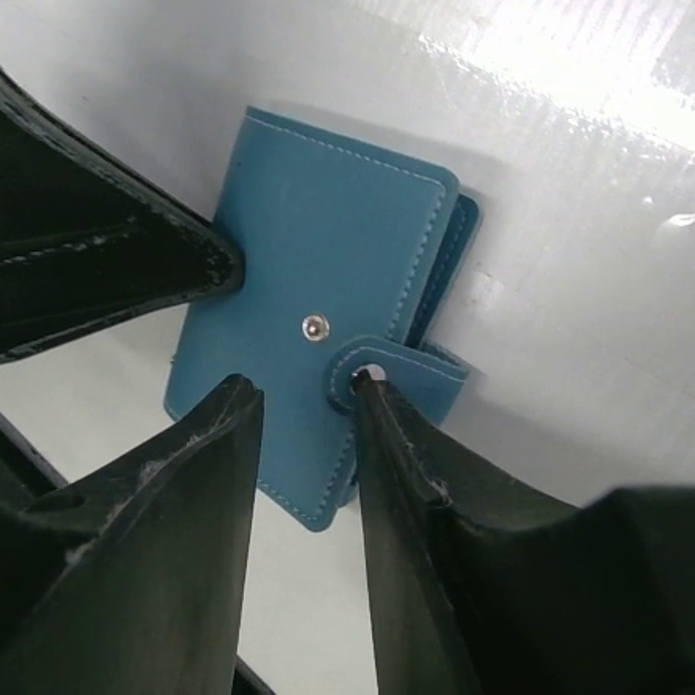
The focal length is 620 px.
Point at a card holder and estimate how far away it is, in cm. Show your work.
Position in the image: (350, 228)
Endpoints: (281, 504), (382, 149)
Span in pixels = √((382 − 281)² + (504 − 149)²) = 369 px
Actual span ≈ 10.5 cm
Distance = focal length × actual span ÷ span in pixels = 620 × 10.5 ÷ 369 = 17.6 cm
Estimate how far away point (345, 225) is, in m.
0.165
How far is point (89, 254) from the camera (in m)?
0.157
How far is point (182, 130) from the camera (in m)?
0.205
